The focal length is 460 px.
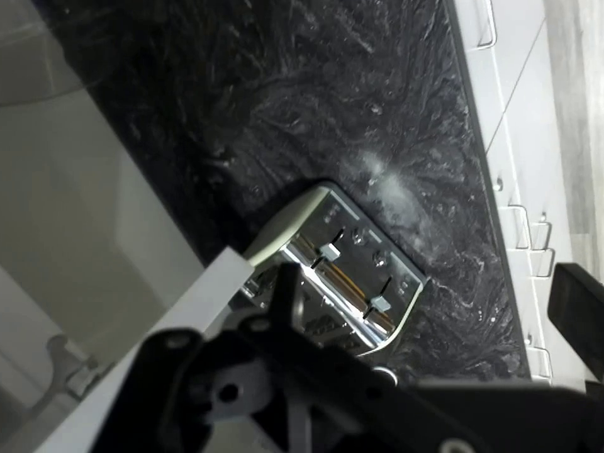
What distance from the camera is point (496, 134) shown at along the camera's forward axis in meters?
0.606

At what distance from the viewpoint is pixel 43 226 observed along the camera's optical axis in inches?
30.32

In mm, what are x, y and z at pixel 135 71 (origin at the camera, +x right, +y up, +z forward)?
(-299, 281, 863)

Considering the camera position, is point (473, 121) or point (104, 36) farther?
point (104, 36)

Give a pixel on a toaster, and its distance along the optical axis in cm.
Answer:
(353, 264), 76.7 cm

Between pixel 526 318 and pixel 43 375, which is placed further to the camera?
pixel 526 318

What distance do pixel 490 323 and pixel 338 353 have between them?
794 millimetres

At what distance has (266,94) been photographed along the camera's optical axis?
0.742 m

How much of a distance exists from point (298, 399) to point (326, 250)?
2.177ft

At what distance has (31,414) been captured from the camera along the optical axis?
481 millimetres

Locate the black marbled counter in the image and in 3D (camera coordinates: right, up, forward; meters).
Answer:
(335, 112), at (0.051, 0.171, 0.695)

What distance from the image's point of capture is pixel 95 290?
843mm

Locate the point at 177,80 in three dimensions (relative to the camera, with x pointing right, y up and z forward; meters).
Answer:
(-0.216, 0.255, 0.827)

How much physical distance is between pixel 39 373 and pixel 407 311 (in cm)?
53.0

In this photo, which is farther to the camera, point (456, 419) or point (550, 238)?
point (550, 238)

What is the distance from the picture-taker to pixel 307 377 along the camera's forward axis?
0.292ft

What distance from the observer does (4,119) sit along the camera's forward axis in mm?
718

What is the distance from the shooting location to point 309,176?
31.79 inches

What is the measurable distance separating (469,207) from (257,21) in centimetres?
41.2
